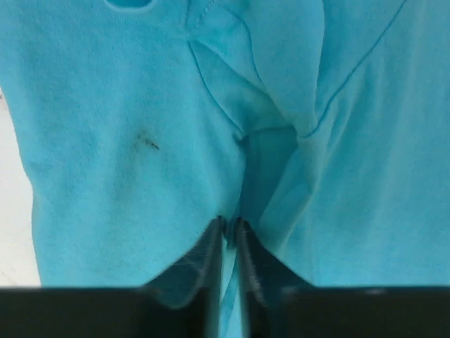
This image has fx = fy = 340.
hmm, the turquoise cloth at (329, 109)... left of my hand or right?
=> right
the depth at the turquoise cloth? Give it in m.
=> 0.123
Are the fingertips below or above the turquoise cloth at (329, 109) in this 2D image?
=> below
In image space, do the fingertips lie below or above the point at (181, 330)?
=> above
